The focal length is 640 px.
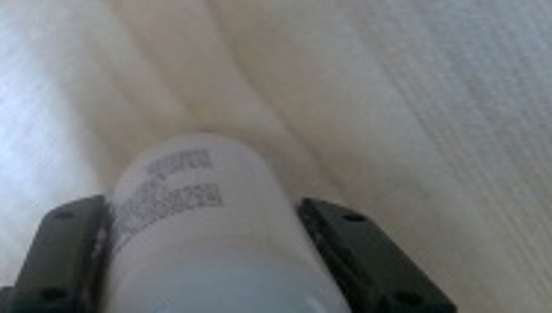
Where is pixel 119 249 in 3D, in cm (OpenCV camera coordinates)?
(-2.0, 1.2, 8.2)

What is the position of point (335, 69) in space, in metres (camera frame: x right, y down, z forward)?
(0.010, -0.015, 0.122)

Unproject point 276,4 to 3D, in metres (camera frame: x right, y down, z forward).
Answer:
(-0.001, -0.026, 0.117)

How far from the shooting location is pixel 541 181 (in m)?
0.14

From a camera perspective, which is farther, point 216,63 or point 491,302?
point 491,302

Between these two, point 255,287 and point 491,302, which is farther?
point 491,302

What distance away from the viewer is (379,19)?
12.1 cm

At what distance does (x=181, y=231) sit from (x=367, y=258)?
0.99 inches

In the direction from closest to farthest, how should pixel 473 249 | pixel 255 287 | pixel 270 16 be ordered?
pixel 255 287 → pixel 270 16 → pixel 473 249

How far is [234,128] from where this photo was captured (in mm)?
122

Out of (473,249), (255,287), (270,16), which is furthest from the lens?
(473,249)

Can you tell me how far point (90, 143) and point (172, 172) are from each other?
3.5 cm

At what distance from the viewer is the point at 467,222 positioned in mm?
136

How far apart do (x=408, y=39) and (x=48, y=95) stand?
65mm

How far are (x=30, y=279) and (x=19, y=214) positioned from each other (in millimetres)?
47

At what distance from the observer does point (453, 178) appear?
0.13 meters

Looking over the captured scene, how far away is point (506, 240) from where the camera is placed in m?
0.14

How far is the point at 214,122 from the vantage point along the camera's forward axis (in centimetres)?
12.1

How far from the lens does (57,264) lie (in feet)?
0.26

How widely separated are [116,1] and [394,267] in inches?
2.53

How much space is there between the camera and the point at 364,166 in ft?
0.42
